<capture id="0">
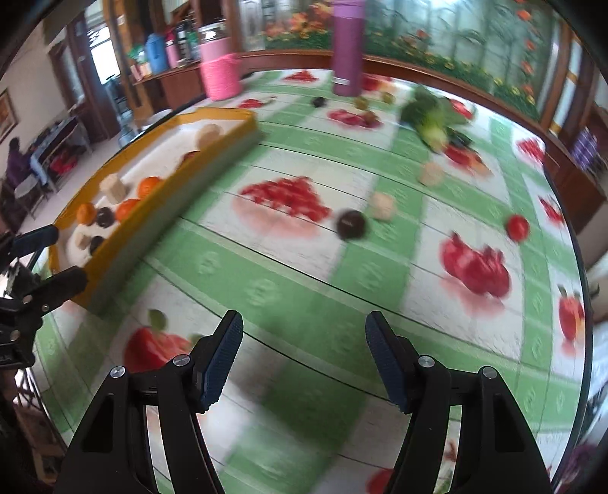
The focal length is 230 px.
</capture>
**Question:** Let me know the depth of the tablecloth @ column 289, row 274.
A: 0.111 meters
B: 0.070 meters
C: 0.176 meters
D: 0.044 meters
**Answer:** C

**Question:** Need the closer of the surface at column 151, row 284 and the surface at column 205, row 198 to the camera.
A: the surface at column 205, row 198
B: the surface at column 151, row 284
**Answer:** B

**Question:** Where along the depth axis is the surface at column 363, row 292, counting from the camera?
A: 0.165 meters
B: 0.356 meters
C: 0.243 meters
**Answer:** A

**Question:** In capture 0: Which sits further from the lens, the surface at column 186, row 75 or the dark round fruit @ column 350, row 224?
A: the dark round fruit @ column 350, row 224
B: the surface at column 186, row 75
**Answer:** B

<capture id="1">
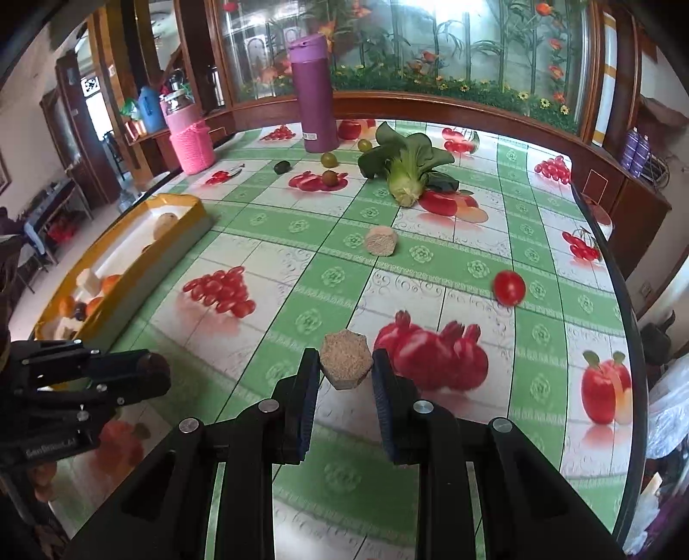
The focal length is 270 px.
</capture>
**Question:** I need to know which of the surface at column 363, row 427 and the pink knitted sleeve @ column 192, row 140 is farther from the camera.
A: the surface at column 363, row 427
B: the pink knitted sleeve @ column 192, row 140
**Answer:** B

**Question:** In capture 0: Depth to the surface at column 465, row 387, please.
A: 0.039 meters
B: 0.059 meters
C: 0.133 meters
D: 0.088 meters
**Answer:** B

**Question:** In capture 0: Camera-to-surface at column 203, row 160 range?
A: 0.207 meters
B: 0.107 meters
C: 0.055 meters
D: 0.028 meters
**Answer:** A

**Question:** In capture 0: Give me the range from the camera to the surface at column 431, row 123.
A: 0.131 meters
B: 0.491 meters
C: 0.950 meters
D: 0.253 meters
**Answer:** D

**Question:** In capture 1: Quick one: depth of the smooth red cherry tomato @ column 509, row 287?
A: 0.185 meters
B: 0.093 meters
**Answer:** A

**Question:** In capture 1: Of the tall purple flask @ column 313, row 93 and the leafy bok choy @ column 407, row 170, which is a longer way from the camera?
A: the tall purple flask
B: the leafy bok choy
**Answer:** A

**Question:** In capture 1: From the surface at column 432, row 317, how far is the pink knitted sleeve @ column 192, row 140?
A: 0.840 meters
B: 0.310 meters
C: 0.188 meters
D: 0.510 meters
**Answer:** D

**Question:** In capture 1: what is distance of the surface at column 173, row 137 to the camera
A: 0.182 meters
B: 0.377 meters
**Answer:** B

